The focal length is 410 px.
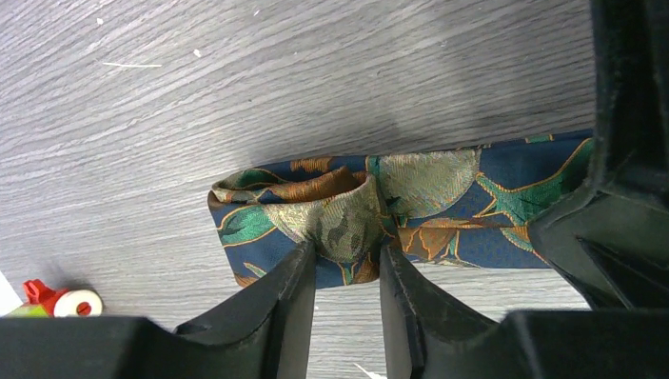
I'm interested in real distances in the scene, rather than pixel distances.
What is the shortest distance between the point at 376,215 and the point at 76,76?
0.181 meters

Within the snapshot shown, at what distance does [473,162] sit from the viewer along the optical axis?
14.2 centimetres

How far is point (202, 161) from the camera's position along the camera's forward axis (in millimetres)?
210

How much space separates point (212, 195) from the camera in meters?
0.168

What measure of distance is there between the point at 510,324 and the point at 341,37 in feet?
0.460

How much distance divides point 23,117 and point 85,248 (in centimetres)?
9.0

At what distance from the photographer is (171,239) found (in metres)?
0.245

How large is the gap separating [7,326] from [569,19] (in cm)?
14.8

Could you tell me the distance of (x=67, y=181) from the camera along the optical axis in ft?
0.862

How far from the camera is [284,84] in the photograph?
0.174 m

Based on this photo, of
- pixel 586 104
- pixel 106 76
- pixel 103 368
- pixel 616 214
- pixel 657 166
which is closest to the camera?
pixel 103 368

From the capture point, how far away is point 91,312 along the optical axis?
299mm

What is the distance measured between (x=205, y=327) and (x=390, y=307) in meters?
0.051

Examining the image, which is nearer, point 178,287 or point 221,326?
point 221,326

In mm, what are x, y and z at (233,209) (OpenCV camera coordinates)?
(-37, 7, 154)

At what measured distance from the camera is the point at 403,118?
15.8cm

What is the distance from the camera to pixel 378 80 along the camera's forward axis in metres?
0.157

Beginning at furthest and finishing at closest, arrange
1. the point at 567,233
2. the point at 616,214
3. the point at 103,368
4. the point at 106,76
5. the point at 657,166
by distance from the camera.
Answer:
the point at 106,76, the point at 567,233, the point at 616,214, the point at 657,166, the point at 103,368

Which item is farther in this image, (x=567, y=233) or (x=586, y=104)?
(x=586, y=104)

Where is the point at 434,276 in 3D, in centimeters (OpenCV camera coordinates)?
(4.5, 3.9, 18.2)

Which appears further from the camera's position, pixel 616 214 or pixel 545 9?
pixel 545 9

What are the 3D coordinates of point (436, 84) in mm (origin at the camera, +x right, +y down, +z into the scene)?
(37, -38, 148)

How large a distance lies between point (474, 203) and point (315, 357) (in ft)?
0.472
